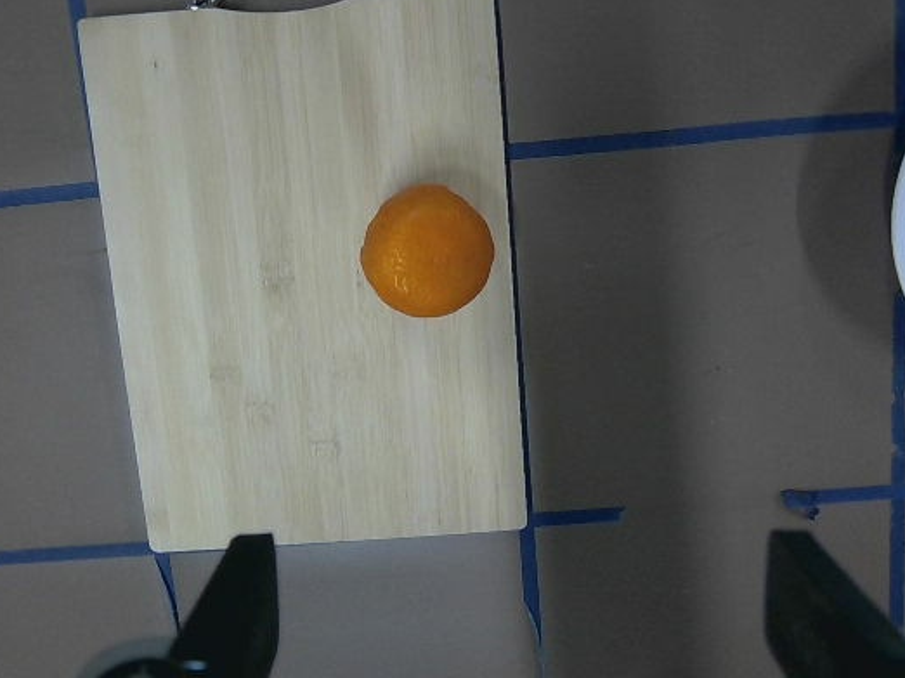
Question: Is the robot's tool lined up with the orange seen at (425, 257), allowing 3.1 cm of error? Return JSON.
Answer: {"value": false}

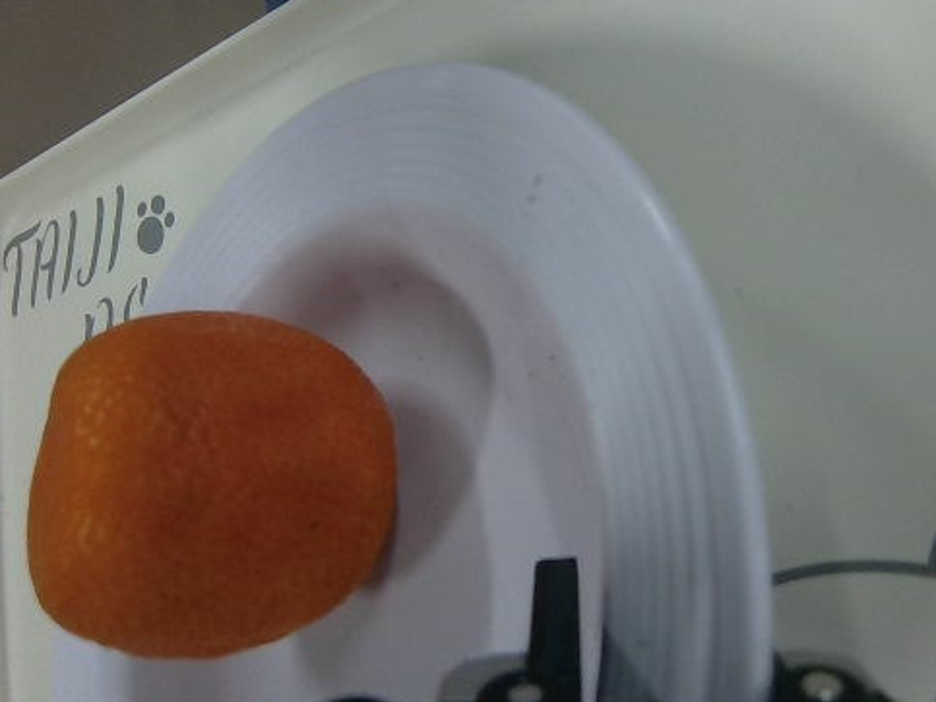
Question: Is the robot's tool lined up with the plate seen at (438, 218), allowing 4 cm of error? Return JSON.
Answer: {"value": false}

